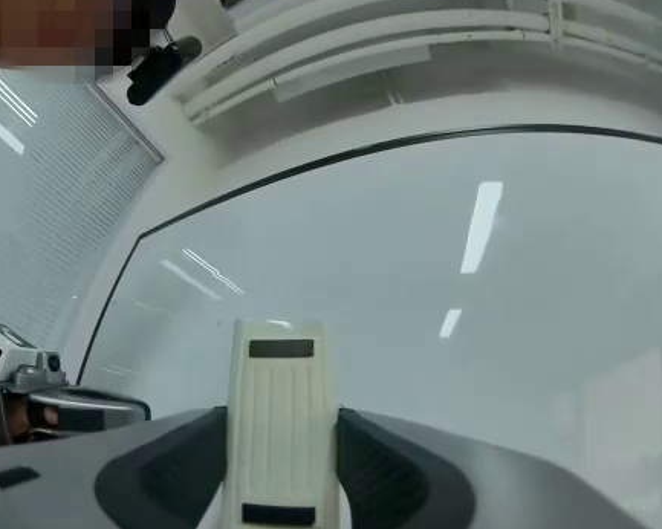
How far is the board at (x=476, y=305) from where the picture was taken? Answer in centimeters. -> The depth is 17.6 centimeters.
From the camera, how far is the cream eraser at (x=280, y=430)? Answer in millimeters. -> The camera is 83 millimeters from the cream eraser at (x=280, y=430).
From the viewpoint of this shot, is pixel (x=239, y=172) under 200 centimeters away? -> Yes
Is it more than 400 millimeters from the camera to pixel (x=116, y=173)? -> Yes
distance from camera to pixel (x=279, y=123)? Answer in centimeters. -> Depth: 154.4 centimeters.
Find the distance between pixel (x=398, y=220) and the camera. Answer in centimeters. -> Maybe 25.2 centimeters.
